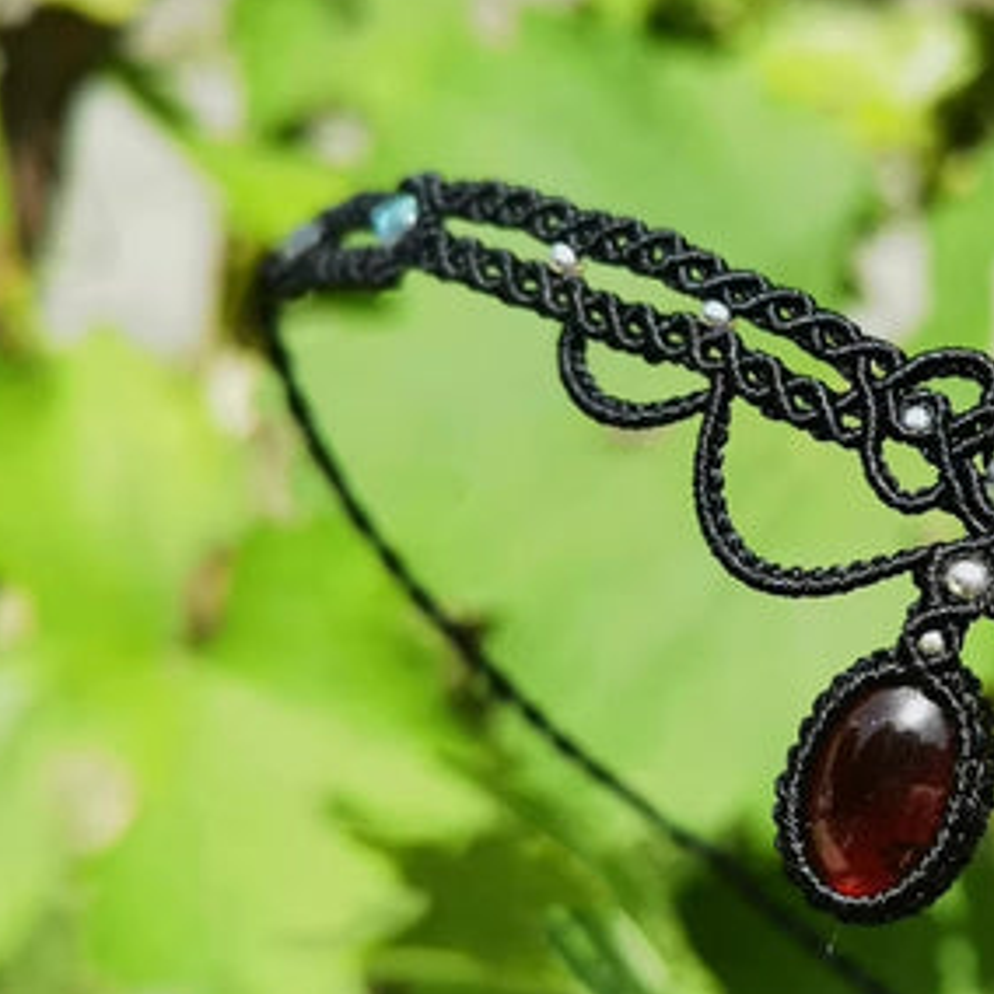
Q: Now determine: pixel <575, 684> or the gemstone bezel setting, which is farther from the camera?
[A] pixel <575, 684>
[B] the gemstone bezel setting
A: A
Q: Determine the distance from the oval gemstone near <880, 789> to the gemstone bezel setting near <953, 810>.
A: 6 mm.
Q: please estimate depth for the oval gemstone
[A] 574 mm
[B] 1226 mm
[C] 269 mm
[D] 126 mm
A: C
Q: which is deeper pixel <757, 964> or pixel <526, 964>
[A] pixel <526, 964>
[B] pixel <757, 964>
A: B
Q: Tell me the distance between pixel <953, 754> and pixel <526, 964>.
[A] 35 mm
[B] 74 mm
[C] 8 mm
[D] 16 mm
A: B
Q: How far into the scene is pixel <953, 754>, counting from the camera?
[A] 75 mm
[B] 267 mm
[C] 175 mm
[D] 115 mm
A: B
